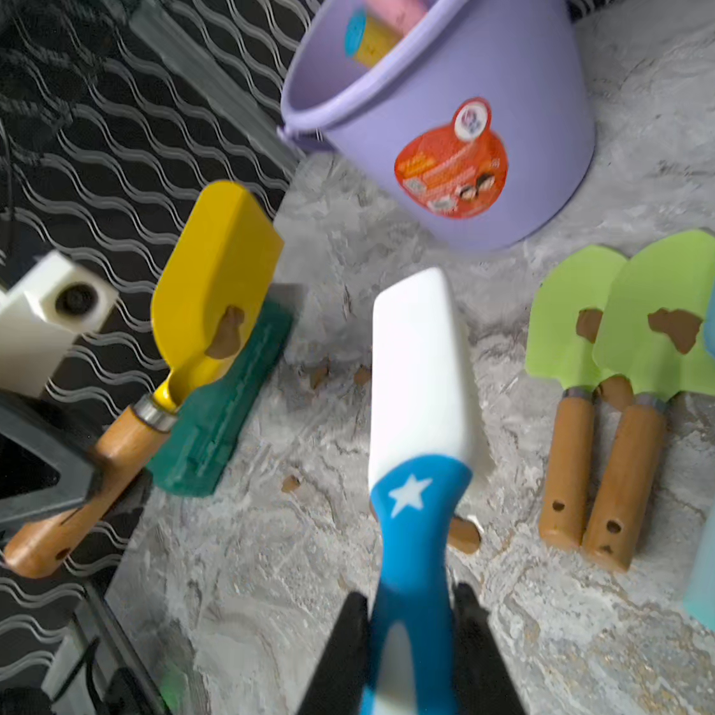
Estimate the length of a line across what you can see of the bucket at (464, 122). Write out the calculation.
Real size ≈ 23.1 cm
Opposite edges: (284, 123), (594, 123)
Size in pixels = 594 − 284 = 310 px
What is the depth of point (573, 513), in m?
0.223
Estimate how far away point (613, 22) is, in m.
0.400
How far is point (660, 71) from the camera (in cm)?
34.2
